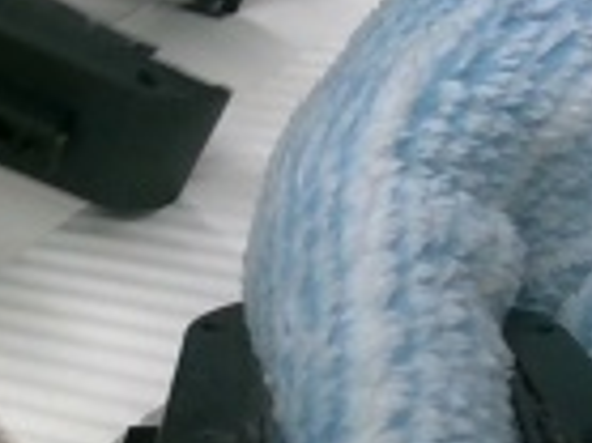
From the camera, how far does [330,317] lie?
0.247ft

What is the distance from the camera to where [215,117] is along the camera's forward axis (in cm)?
12.8

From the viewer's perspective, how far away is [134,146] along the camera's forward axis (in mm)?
125

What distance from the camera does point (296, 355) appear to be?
0.246 feet

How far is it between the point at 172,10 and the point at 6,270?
70mm

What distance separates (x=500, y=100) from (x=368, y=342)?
2.6 centimetres

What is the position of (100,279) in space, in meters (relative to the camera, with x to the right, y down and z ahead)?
(-0.028, 0.008, 0.133)

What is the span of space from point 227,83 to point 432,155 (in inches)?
3.47

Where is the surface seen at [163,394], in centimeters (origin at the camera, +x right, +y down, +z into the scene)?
(-1.7, 2.3, 11.9)

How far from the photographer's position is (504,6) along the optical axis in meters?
0.087

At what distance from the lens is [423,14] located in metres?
0.091

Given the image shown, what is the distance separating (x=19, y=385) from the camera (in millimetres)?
123

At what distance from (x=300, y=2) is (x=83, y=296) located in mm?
79

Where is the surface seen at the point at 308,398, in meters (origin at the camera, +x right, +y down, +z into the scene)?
(0.001, 0.014, 0.071)

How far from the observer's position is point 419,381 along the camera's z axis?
6.9cm

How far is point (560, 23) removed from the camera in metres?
0.086
